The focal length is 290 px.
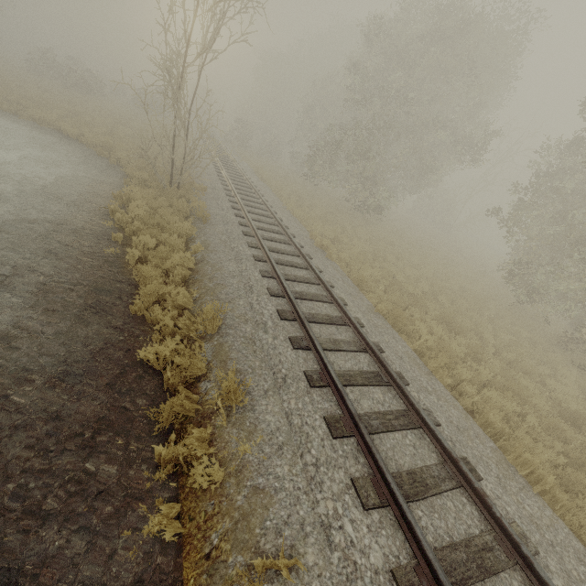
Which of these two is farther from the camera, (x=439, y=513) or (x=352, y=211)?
(x=352, y=211)

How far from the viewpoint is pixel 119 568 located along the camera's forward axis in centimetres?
317

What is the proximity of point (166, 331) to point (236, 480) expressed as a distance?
3217 mm

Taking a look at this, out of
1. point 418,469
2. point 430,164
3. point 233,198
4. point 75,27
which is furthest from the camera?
point 75,27

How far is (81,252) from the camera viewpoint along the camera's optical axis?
25.4ft

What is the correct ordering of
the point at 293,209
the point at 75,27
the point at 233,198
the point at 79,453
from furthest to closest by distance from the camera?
the point at 75,27 > the point at 293,209 > the point at 233,198 > the point at 79,453

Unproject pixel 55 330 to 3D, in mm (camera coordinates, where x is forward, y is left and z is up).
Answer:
(5434, 4406, -688)

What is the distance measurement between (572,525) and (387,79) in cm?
2246

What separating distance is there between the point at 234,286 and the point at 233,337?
6.82 feet

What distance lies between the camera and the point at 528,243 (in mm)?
17125

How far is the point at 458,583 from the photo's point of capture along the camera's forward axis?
3422 millimetres

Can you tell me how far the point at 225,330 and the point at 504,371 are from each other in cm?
931

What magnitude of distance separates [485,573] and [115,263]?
9281 mm

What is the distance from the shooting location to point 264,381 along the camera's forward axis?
531 cm

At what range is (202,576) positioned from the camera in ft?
10.5

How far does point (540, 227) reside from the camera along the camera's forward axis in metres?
14.6

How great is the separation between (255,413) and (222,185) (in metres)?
14.2

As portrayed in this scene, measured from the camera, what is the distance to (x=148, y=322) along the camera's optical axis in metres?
6.36

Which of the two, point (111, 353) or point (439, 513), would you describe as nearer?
point (439, 513)

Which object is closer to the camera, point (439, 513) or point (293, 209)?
point (439, 513)
